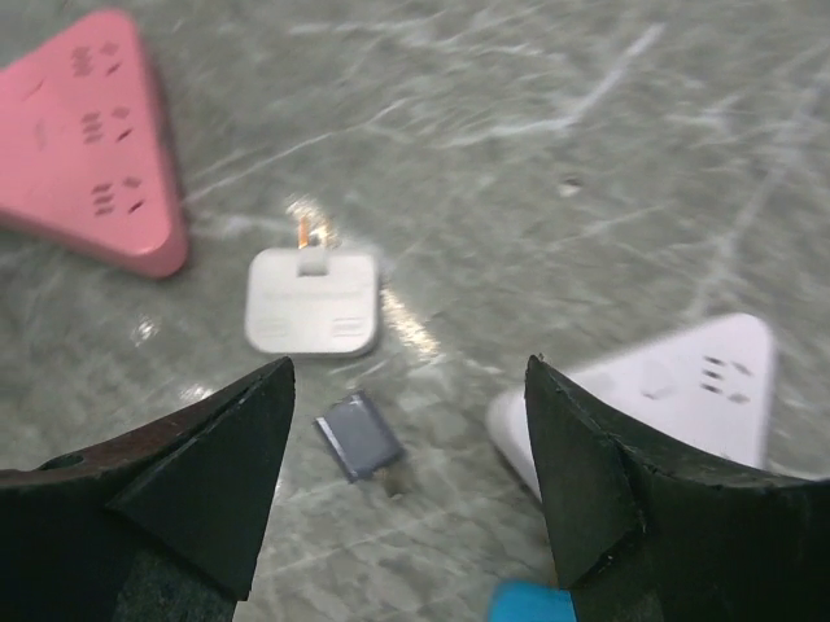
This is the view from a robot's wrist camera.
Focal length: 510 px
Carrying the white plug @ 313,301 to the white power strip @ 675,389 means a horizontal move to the right in the frame.
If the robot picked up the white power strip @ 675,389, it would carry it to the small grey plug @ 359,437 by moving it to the left in the frame.
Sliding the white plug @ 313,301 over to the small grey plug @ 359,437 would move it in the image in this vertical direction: down.
